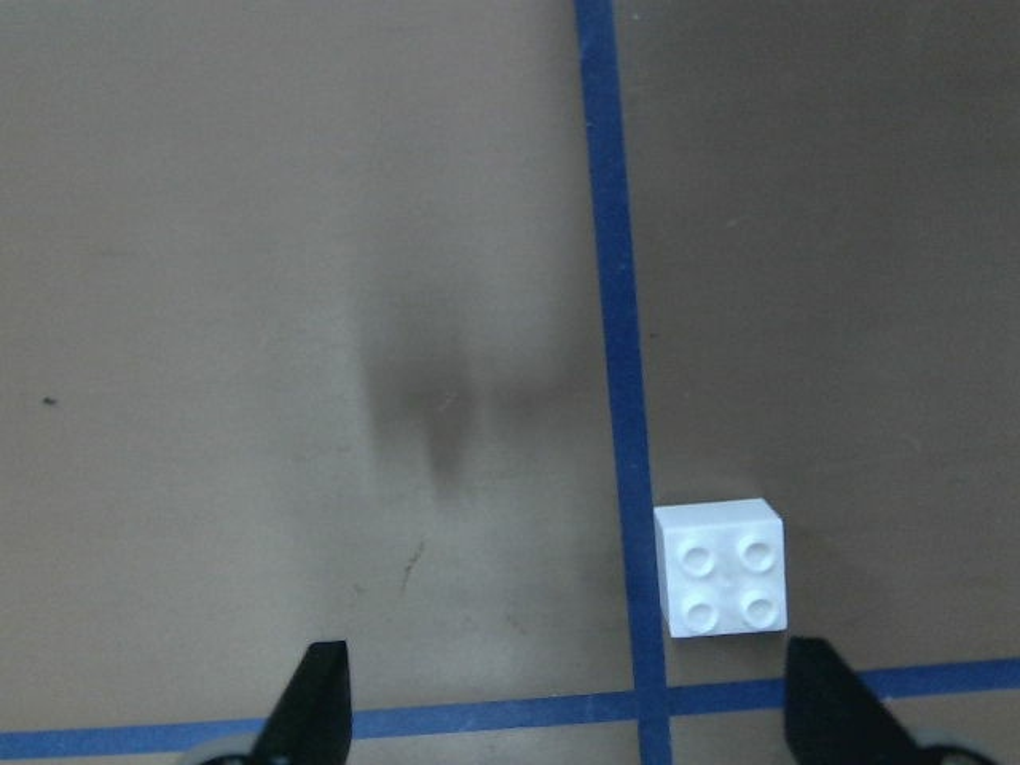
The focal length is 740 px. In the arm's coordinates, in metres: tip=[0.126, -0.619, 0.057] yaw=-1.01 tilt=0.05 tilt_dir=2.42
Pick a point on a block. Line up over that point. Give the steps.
Block: at (721, 549)
Where the gripper would land: (567, 548)
Error right in the image ≈ 0.041 m
Error up in the image ≈ 0.007 m
Image right, in the arm's axes = (cos(yaw), sin(yaw)) = (cos(-1.01), sin(-1.01)) = (0.532, -0.847)
Image up, in the arm's axes = (-sin(yaw), cos(yaw)) = (0.847, 0.532)
Move = error right × image right + error up × image up = 0.041 × (0.532, -0.847) + 0.007 × (0.847, 0.532) = (0.028, -0.031) m
Target = tip + move = (0.126, -0.619) + (0.028, -0.031) = (0.154, -0.650) m
Distance to move = √(0.028² + (-0.031)²) = 0.042 m
Already lined up (within 0.02 m)? 0.042 ≥ 0.02, so no
